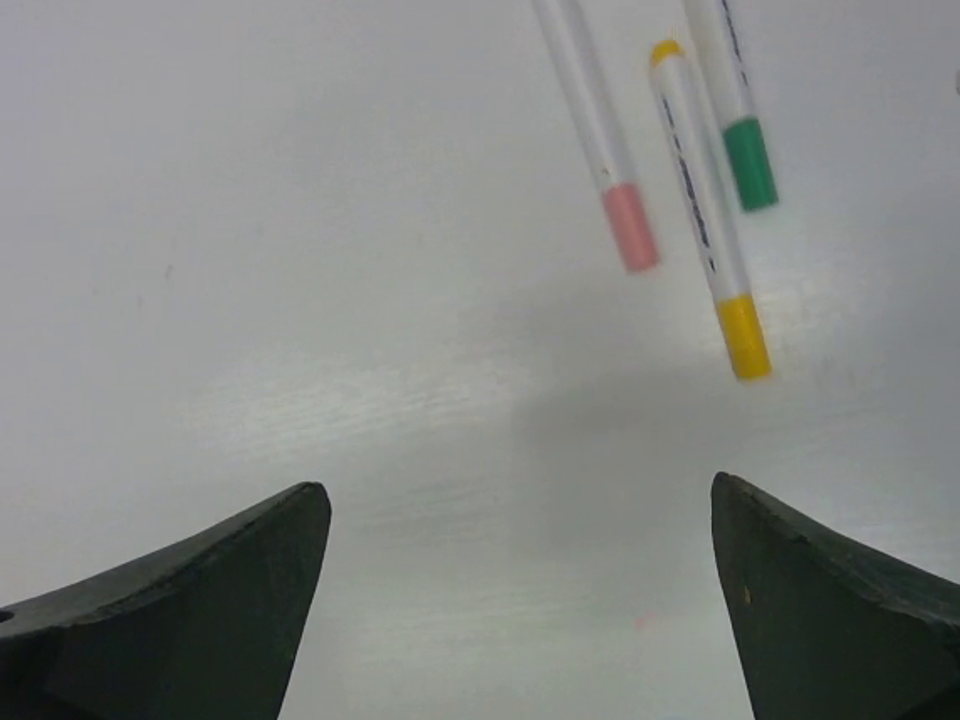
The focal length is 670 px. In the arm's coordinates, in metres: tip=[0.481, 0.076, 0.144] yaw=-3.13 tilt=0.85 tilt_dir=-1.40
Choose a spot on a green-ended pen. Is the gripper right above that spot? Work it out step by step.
Green-ended pen: at (714, 34)
Going straight down, the gripper lands at: (579, 446)
Offset right in the picture ≈ 0.051 m
Offset up in the picture ≈ 0.144 m
Picture right, in the arm's axes = (cos(yaw), sin(yaw)) = (cos(-3.13), sin(-3.13)) = (-1.000, -0.012)
Picture up, in the arm's axes = (-sin(yaw), cos(yaw)) = (0.012, -1.000)
Move = offset right · picture right + offset up · picture up = 0.051 · (-1.000, -0.012) + 0.144 · (0.012, -1.000) = (-0.049, -0.145) m
Target = tip + move = (0.481, 0.076) + (-0.049, -0.145) = (0.432, -0.069) m
Length of the move = √((-0.049)² + (-0.145)²) = 0.153 m
Lined up (within 0.02 m)? 0.153 ≥ 0.02, so no
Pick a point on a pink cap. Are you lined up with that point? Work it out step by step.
Pink cap: at (625, 208)
Going straight down, the gripper lands at: (579, 446)
Offset right in the picture ≈ 0.019 m
Offset up in the picture ≈ 0.088 m
Picture right, in the arm's axes = (cos(yaw), sin(yaw)) = (cos(-3.13), sin(-3.13)) = (-1.000, -0.012)
Picture up, in the arm's axes = (-sin(yaw), cos(yaw)) = (0.012, -1.000)
Move = offset right · picture right + offset up · picture up = 0.019 · (-1.000, -0.012) + 0.088 · (0.012, -1.000) = (-0.018, -0.088) m
Target = tip + move = (0.481, 0.076) + (-0.018, -0.088) = (0.463, -0.012) m
Length of the move = √((-0.018)² + (-0.088)²) = 0.090 m
Lined up (within 0.02 m)? 0.090 ≥ 0.02, so no
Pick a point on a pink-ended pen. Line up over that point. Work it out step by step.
Pink-ended pen: at (568, 24)
Going straight down, the gripper lands at: (579, 446)
Offset right in the picture ≈ 0.000 m
Offset up in the picture ≈ 0.155 m
Picture right, in the arm's axes = (cos(yaw), sin(yaw)) = (cos(-3.13), sin(-3.13)) = (-1.000, -0.012)
Picture up, in the arm's axes = (-sin(yaw), cos(yaw)) = (0.012, -1.000)
Move = offset right · picture right + offset up · picture up = 0.000 · (-1.000, -0.012) + 0.155 · (0.012, -1.000) = (0.002, -0.155) m
Target = tip + move = (0.481, 0.076) + (0.002, -0.155) = (0.483, -0.079) m
Length of the move = √(0.002² + (-0.155)²) = 0.155 m
Lined up already (within 0.02 m)? 0.155 ≥ 0.02, so no
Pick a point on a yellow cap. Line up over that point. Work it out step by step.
Yellow cap: at (740, 323)
Going straight down, the gripper lands at: (579, 446)
Offset right in the picture ≈ 0.060 m
Offset up in the picture ≈ 0.045 m
Picture right, in the arm's axes = (cos(yaw), sin(yaw)) = (cos(-3.13), sin(-3.13)) = (-1.000, -0.012)
Picture up, in the arm's axes = (-sin(yaw), cos(yaw)) = (0.012, -1.000)
Move = offset right · picture right + offset up · picture up = 0.060 · (-1.000, -0.012) + 0.045 · (0.012, -1.000) = (-0.059, -0.046) m
Target = tip + move = (0.481, 0.076) + (-0.059, -0.046) = (0.422, 0.030) m
Length of the move = √((-0.059)² + (-0.046)²) = 0.075 m
Lined up already (within 0.02 m)? 0.075 ≥ 0.02, so no
